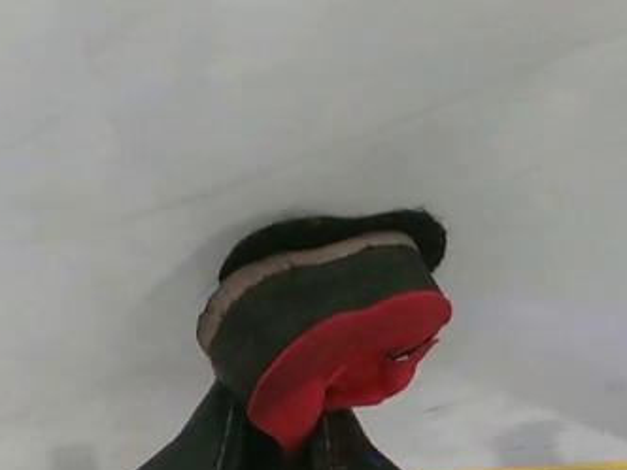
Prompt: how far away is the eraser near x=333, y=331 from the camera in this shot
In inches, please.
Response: 4.2 inches

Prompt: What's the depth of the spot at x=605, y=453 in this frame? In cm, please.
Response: 23.2 centimeters

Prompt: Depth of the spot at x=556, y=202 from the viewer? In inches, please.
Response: 4.7 inches

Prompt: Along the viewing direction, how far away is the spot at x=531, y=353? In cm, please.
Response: 16.7 centimeters

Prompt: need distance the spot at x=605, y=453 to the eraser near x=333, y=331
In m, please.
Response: 0.164 meters

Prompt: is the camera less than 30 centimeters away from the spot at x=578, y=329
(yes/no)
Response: yes

